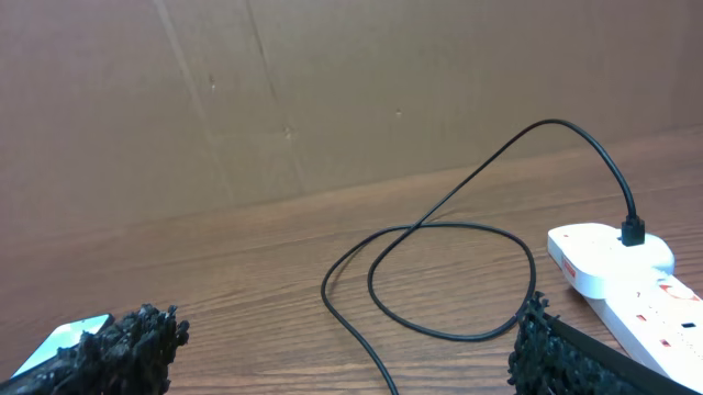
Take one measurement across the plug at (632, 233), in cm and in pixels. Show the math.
True span ≈ 2.2 cm
Opposite edges: (632, 217), (632, 245)
Span in pixels = 245 - 217 = 28 px
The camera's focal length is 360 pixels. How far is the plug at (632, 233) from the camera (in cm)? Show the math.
Distance = focal length · true span / span in pixels = 360 · 2.2 / 28 = 28.3 cm
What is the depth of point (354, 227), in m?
0.517
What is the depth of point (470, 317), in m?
0.324
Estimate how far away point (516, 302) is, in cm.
32.8
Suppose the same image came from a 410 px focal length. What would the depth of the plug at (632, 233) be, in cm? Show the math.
Distance = focal length · true span / span in pixels = 410 · 2.2 / 28 = 32.2 cm
